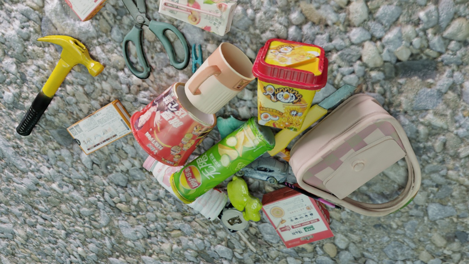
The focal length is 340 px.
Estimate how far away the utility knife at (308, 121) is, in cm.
62.6
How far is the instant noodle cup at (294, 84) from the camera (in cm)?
56.7
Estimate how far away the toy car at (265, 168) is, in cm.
68.3
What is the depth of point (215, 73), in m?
0.54
